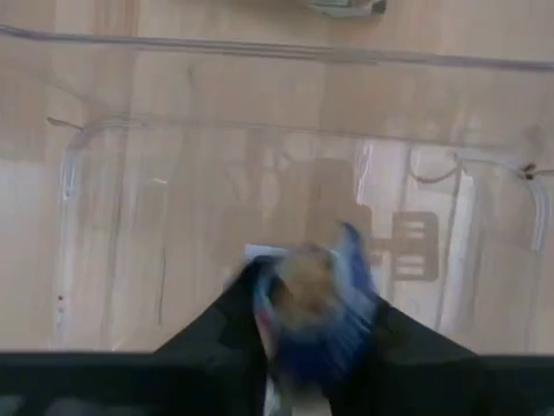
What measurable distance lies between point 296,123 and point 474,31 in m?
0.085

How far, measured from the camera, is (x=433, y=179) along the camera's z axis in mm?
170

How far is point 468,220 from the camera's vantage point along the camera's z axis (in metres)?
0.170

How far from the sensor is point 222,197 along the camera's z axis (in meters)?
0.183

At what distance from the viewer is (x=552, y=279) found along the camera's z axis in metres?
0.168

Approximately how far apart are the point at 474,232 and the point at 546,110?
0.059 meters

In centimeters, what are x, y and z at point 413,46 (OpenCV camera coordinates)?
(6.0, -7.1, 16.7)

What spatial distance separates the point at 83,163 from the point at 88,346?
0.099 meters

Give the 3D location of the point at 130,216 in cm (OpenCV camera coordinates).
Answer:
(-7.6, 0.4, 19.0)

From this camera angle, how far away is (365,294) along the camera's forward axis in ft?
0.251

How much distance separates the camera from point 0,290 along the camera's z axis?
20.3cm

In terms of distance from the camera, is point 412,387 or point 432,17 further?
point 432,17

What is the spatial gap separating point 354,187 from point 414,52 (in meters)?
0.065

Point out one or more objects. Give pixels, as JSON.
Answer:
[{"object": "blue bar", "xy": [316, 303]}]

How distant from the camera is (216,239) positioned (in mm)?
185

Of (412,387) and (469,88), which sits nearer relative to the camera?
(412,387)

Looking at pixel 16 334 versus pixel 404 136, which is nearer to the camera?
pixel 404 136

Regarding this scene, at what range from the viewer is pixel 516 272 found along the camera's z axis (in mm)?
170
